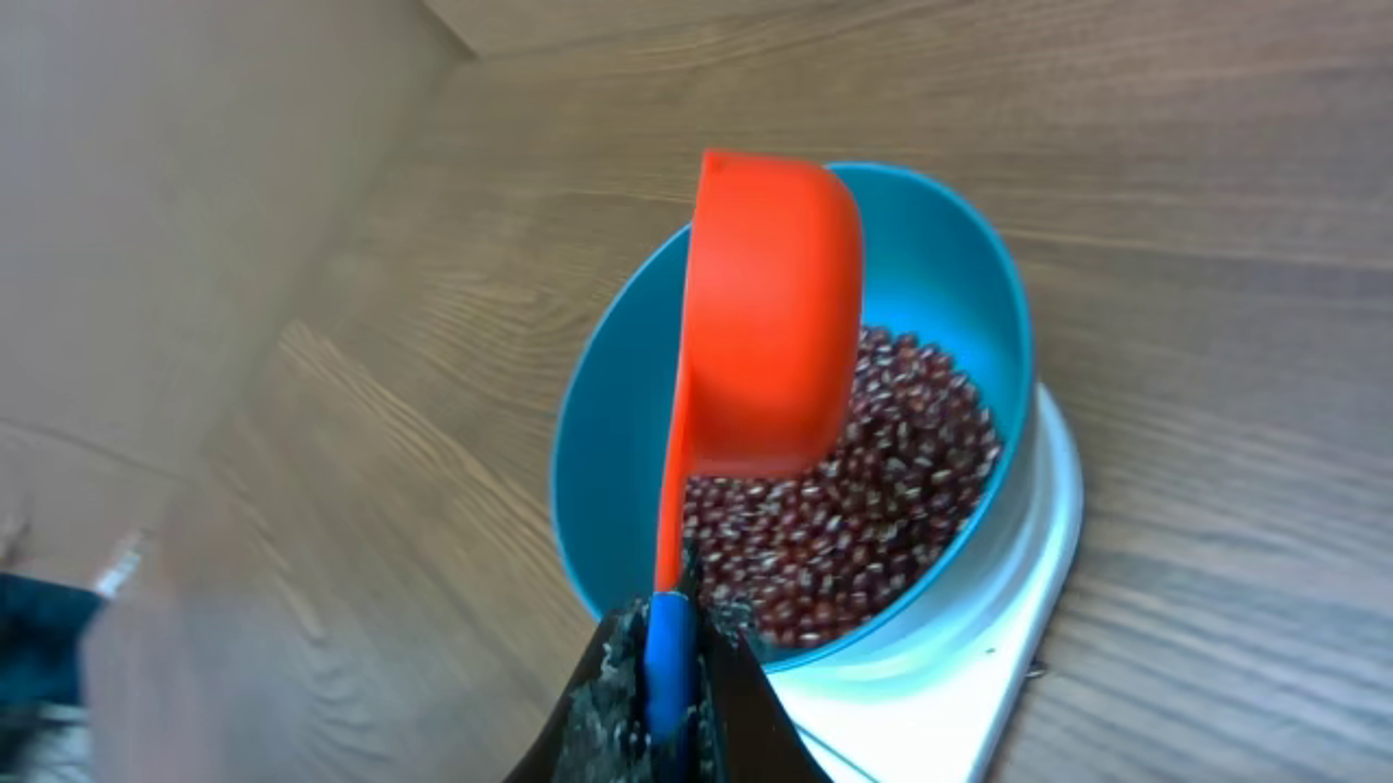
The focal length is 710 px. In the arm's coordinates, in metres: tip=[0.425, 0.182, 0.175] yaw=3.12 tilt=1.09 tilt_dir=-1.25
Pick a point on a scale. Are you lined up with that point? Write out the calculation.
Scale: pixel (902, 714)
Where the gripper would land, going straight down: (991, 749)
Offset right in the picture ≈ -0.025 m
Offset up in the picture ≈ 0.011 m
Picture right, in the arm's axes = (cos(yaw), sin(yaw)) = (cos(3.12), sin(3.12)) = (-1.000, 0.022)
Picture up, in the arm's axes = (-sin(yaw), cos(yaw)) = (-0.022, -1.000)
Move = offset right * picture right + offset up * picture up = -0.025 * (-1.000, 0.022) + 0.011 * (-0.022, -1.000) = (0.025, -0.012) m
New position = tip + move = (0.425, 0.182) + (0.025, -0.012) = (0.450, 0.170) m
Length of the move = sqrt(0.025^2 + (-0.012)^2) = 0.028 m
Lined up (within 0.02 m)? 0.028 >= 0.02, so no
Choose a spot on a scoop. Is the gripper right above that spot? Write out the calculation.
Scoop: pixel (771, 301)
Where the gripper would land, going straight down: (991, 749)
Offset right in the picture ≈ 0.018 m (measured parallel to the ground, though from here the point appears left of the landing spot)
Offset up in the picture ≈ 0.047 m
Picture right, in the arm's axes = (cos(yaw), sin(yaw)) = (cos(3.12), sin(3.12)) = (-1.000, 0.022)
Picture up, in the arm's axes = (-sin(yaw), cos(yaw)) = (-0.022, -1.000)
Move = offset right * picture right + offset up * picture up = 0.018 * (-1.000, 0.022) + 0.047 * (-0.022, -1.000) = (-0.019, -0.047) m
New position = tip + move = (0.425, 0.182) + (-0.019, -0.047) = (0.406, 0.135) m
Length of the move = sqrt((-0.019)^2 + (-0.047)^2) = 0.051 m
Lined up (within 0.02 m)? 0.051 >= 0.02, so no
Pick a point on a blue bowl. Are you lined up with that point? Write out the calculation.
Blue bowl: pixel (945, 292)
Where the gripper would land, going straight down: (991, 749)
Offset right in the picture ≈ 0.024 m (measured parallel to the ground, though from here the point appears left of the landing spot)
Offset up in the picture ≈ 0.137 m
Picture right, in the arm's axes = (cos(yaw), sin(yaw)) = (cos(3.12), sin(3.12)) = (-1.000, 0.022)
Picture up, in the arm's axes = (-sin(yaw), cos(yaw)) = (-0.022, -1.000)
Move = offset right * picture right + offset up * picture up = 0.024 * (-1.000, 0.022) + 0.137 * (-0.022, -1.000) = (-0.027, -0.136) m
New position = tip + move = (0.425, 0.182) + (-0.027, -0.136) = (0.398, 0.046) m
Length of the move = sqrt((-0.027)^2 + (-0.136)^2) = 0.139 m
Lined up (within 0.02 m)? 0.139 >= 0.02, so no
